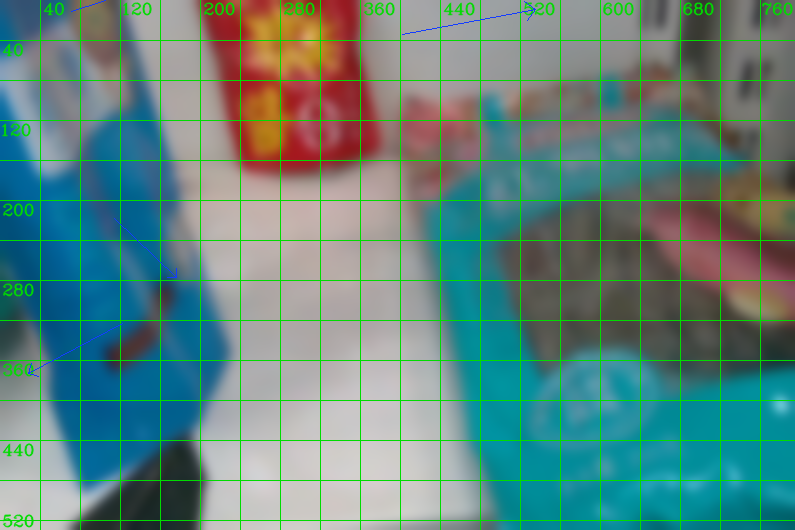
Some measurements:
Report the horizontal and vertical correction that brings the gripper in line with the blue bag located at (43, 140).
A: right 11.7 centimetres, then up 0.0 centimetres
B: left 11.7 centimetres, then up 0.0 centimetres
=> B
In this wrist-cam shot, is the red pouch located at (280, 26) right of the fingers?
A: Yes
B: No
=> B
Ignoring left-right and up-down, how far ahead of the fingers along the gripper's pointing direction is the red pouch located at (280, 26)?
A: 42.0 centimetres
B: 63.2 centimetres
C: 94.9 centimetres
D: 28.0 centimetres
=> A
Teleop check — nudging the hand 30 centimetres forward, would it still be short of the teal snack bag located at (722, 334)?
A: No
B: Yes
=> A
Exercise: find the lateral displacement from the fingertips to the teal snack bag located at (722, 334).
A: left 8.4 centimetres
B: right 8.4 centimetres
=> B
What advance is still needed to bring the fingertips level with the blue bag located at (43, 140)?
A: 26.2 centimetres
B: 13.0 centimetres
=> B
